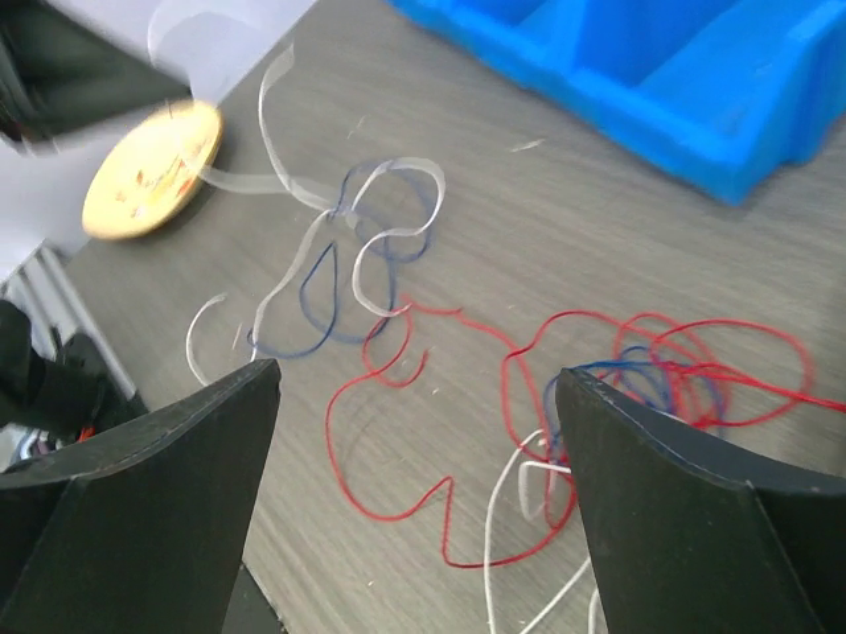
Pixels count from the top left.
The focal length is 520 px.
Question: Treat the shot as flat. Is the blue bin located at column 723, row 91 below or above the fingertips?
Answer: Above.

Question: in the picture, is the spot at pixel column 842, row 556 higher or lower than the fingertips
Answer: Lower.

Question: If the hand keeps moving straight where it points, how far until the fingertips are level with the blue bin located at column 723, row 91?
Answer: Roughly 276 mm.

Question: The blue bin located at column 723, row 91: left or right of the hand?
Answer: Right.

